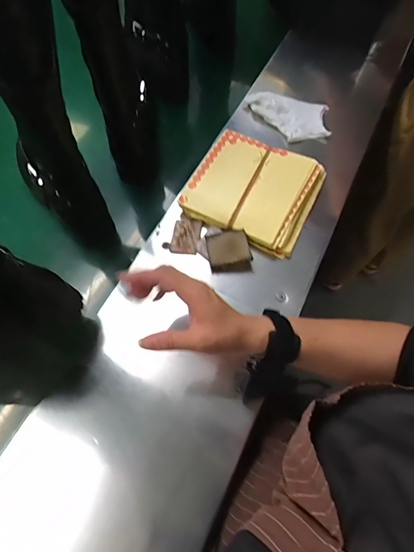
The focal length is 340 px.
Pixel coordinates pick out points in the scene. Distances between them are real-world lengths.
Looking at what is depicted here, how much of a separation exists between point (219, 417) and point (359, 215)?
1.912 ft

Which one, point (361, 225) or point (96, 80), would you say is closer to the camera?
point (96, 80)

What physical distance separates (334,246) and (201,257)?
0.63 m

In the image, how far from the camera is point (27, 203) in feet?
1.86

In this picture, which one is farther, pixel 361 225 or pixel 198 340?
pixel 361 225

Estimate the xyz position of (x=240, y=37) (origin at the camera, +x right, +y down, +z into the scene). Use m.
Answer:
(0.094, -0.657, 0.944)

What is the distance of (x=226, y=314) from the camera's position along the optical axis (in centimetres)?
35.1

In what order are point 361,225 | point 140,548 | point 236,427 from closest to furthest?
point 140,548 → point 236,427 → point 361,225

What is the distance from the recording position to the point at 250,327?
0.36 m

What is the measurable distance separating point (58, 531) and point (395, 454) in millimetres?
645

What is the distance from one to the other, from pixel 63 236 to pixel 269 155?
36.4cm

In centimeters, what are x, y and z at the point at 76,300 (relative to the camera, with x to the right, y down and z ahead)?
(-15.9, 3.0, 41.5)

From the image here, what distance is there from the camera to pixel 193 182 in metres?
0.53

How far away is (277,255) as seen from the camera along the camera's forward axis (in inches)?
19.73

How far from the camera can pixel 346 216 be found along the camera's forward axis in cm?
86.1

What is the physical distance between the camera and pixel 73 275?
1.946ft

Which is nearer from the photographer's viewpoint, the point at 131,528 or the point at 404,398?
the point at 404,398

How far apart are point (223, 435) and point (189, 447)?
6.4 cm

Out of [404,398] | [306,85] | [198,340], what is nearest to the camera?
[404,398]

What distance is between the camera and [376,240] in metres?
0.99

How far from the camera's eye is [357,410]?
0.860 feet

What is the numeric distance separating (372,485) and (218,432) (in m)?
0.46

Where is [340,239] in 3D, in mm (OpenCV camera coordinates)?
(374, -102, 957)
